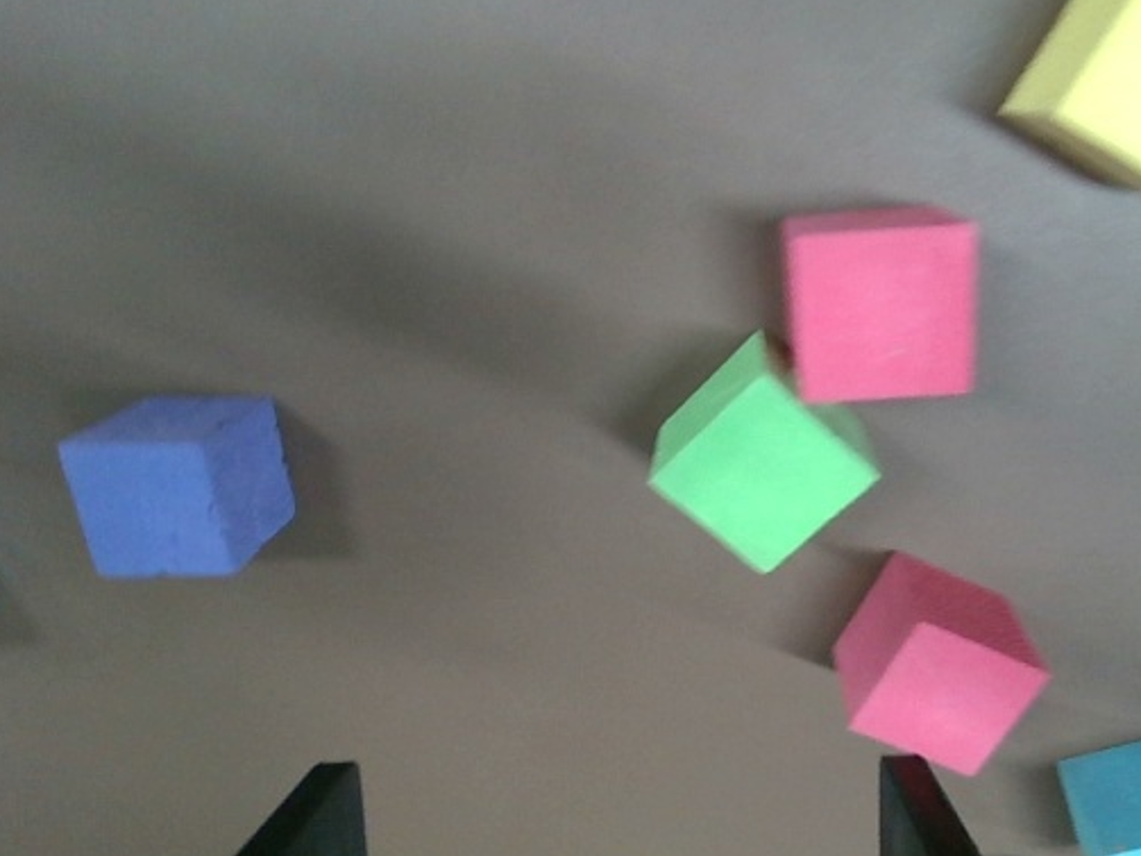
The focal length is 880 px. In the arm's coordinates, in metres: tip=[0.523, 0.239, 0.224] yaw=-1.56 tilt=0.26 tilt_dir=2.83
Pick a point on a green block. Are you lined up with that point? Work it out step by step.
Green block: pixel (758, 466)
Where the gripper would land: (685, 444)
Gap right in the picture ~ 0.027 m
Gap up in the picture ~ -0.008 m
Picture right, in the arm's axes = (cos(yaw), sin(yaw)) = (cos(-1.56), sin(-1.56)) = (0.011, -1.000)
Picture up, in the arm's axes = (-sin(yaw), cos(yaw)) = (1.000, 0.011)
Move = gap right * picture right + gap up * picture up = 0.027 * (0.011, -1.000) + (-0.008) * (1.000, 0.011) = (-0.008, -0.027) m
New position = tip + move = (0.523, 0.239) + (-0.008, -0.027) = (0.515, 0.212) m
Distance to move = sqrt((-0.008)**2 + (-0.027)**2) = 0.028 m
Lined up (within 0.02 m)? 0.028 >= 0.02, so no
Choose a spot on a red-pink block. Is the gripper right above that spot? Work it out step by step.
Red-pink block: pixel (940, 670)
Where the gripper would land: (685, 444)
Gap right in the picture ~ 0.102 m
Gap up in the picture ~ -0.096 m
Picture right, in the arm's axes = (cos(yaw), sin(yaw)) = (cos(-1.56), sin(-1.56)) = (0.011, -1.000)
Picture up, in the arm's axes = (-sin(yaw), cos(yaw)) = (1.000, 0.011)
Move = gap right * picture right + gap up * picture up = 0.102 * (0.011, -1.000) + (-0.096) * (1.000, 0.011) = (-0.095, -0.103) m
New position = tip + move = (0.523, 0.239) + (-0.095, -0.103) = (0.428, 0.136) m
Distance to move = sqrt((-0.095)**2 + (-0.103)**2) = 0.140 m
Lined up (within 0.02 m)? 0.140 >= 0.02, so no
